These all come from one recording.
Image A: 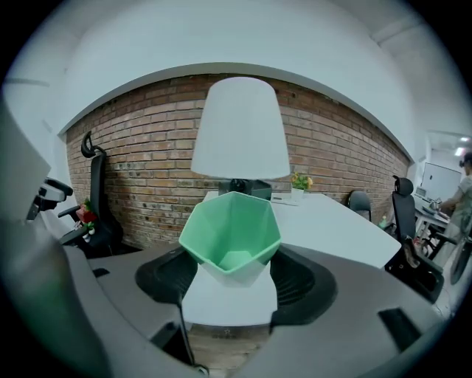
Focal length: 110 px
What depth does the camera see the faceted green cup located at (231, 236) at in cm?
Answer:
11.2
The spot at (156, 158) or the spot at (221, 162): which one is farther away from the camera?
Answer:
spot at (156, 158)
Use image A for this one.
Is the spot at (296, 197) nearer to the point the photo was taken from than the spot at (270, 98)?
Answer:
no
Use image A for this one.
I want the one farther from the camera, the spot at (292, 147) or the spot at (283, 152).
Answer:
spot at (292, 147)
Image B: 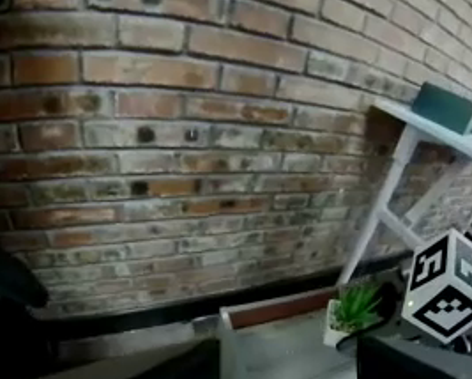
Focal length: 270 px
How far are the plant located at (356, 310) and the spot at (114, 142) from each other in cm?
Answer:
50.5
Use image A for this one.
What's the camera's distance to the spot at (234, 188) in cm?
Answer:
26.2
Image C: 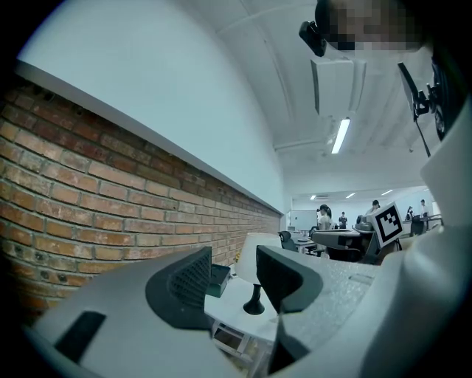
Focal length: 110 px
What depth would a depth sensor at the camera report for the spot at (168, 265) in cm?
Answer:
6.6
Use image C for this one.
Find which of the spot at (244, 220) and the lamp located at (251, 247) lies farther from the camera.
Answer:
spot at (244, 220)
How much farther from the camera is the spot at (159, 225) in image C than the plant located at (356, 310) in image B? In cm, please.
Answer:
14.7
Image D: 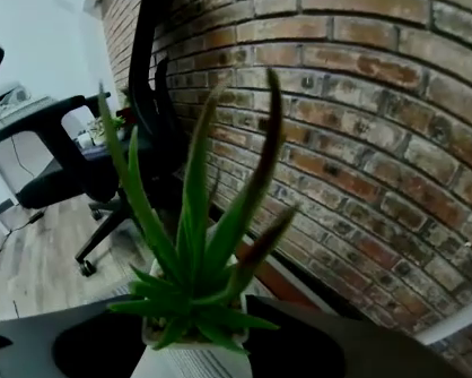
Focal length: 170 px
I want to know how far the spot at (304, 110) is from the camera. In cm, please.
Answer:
38.7
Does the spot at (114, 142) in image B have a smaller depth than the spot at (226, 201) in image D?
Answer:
yes
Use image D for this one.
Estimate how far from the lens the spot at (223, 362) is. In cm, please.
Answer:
16.3
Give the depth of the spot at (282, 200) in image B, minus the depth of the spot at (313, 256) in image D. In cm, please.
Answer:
19.4
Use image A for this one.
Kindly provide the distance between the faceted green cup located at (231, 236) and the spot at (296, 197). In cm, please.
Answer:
57.4
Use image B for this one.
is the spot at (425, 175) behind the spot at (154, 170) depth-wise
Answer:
yes
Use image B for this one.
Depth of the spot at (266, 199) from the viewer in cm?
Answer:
69.5
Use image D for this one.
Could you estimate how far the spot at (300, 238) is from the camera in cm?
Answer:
53.4
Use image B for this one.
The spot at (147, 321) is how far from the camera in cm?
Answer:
79.8
